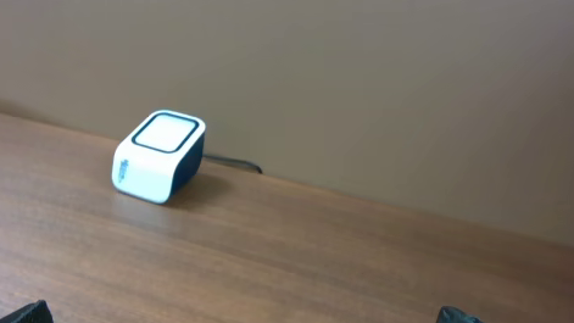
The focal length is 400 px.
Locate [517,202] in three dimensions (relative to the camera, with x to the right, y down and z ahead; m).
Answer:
(0.334, 0.061, 0.613)

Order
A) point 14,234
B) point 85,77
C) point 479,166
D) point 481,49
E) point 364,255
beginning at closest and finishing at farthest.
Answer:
point 14,234 → point 364,255 → point 481,49 → point 479,166 → point 85,77

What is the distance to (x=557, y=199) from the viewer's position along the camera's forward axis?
60.2 centimetres

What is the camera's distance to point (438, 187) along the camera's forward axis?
0.622 metres

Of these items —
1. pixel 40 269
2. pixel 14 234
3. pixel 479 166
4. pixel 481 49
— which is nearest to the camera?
pixel 40 269

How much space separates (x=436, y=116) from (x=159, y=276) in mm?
432

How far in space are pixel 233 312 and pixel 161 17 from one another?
45.1cm

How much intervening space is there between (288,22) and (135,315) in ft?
1.407

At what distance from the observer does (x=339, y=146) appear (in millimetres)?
623

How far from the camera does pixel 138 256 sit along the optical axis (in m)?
0.398

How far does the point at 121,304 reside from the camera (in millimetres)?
333

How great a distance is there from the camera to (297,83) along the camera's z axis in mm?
596

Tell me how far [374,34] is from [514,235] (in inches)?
14.26

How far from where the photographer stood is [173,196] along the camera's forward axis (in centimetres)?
52.9

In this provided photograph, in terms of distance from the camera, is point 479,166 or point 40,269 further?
point 479,166

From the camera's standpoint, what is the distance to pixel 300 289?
403mm

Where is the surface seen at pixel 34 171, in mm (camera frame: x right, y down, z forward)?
(-354, 13, 518)

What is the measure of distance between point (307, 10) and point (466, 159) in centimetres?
31.0

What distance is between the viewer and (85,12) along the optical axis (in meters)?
0.604

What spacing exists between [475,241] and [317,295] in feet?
0.962

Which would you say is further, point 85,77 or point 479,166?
point 85,77

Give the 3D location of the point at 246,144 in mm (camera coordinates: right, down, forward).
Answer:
(-67, -27, 645)

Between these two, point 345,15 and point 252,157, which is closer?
point 345,15
